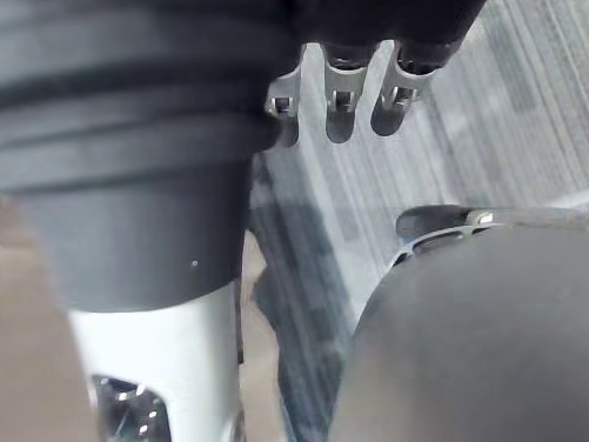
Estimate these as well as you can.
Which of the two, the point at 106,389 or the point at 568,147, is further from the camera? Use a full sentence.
From the camera's viewpoint, the farther of the point at 106,389 and the point at 568,147 is the point at 568,147.
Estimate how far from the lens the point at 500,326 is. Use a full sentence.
Looking through the camera, the point at 500,326 is about 12.1 centimeters away.
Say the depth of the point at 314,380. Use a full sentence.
The point at 314,380 lies at roughly 65.7 centimeters from the camera.
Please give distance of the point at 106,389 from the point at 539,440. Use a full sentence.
The point at 106,389 and the point at 539,440 are 12.8 centimeters apart.
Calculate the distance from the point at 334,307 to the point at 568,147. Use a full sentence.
The point at 334,307 and the point at 568,147 are 45.0 centimeters apart.
